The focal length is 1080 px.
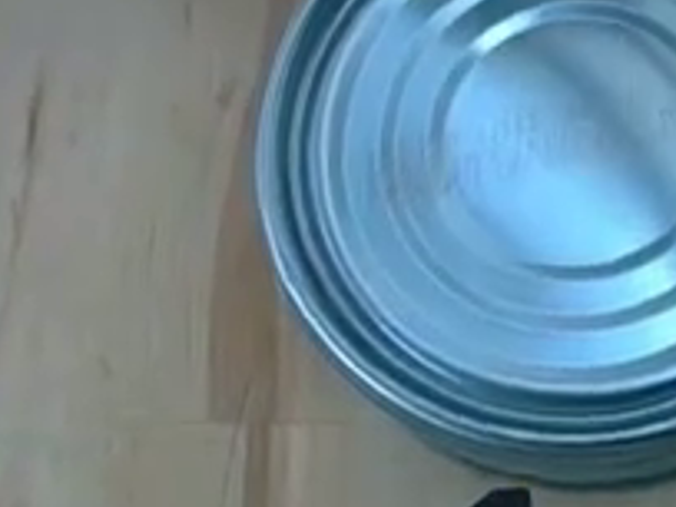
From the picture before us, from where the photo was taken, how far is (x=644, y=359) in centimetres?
12.0

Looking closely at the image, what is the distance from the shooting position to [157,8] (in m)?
0.191

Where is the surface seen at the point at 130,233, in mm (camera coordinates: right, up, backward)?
(-32, 3, -180)

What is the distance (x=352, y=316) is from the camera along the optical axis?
0.433 ft

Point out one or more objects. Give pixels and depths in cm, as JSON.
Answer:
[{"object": "can", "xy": [581, 157], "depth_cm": 13.1}]

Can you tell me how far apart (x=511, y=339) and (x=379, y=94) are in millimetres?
38

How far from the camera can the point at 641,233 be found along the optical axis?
12.6 centimetres

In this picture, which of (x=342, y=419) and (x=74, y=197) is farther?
(x=74, y=197)

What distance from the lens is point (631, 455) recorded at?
0.121m

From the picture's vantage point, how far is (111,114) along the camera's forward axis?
0.188 m

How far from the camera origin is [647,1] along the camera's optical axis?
0.135 meters

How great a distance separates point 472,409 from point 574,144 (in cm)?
3.6

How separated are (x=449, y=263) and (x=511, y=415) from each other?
0.021m

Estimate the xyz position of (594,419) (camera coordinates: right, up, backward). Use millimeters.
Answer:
(30, -19, -120)

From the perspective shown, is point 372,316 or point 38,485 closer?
point 372,316

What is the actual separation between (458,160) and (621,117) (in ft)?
0.069

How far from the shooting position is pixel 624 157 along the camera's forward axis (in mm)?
130

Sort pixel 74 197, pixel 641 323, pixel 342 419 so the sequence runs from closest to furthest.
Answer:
pixel 641 323
pixel 342 419
pixel 74 197
